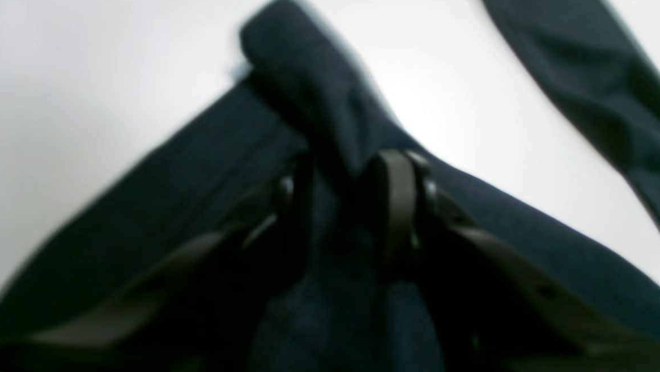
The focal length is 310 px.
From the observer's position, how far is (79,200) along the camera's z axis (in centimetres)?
10.6

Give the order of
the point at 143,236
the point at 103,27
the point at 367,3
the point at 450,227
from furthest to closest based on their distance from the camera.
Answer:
the point at 367,3, the point at 103,27, the point at 143,236, the point at 450,227

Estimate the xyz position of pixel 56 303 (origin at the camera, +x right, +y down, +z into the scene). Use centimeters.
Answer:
(-7.9, 3.4, 9.2)

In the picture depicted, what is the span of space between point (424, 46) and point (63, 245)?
0.557ft

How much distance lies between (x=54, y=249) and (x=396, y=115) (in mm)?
133

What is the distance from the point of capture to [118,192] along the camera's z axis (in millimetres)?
109

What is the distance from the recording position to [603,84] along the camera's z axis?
0.577 feet

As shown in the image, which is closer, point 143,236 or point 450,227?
point 450,227

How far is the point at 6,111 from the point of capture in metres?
0.11

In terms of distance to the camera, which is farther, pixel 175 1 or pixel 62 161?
pixel 175 1

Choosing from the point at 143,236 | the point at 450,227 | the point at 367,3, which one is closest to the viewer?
the point at 450,227

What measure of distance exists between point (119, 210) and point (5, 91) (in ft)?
0.20

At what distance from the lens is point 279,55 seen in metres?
0.13

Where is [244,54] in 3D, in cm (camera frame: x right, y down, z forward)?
(-3.6, -5.6, 13.5)

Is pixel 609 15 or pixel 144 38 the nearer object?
pixel 144 38

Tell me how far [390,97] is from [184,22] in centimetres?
9.5

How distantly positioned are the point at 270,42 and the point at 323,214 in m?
0.08

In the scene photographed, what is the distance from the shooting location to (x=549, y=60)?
0.17m

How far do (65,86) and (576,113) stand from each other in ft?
0.79

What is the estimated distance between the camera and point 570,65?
17.4cm

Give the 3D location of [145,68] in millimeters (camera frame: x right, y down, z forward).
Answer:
(-72, -46, 126)

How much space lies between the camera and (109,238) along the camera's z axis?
0.10 meters

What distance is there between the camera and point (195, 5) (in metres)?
0.14
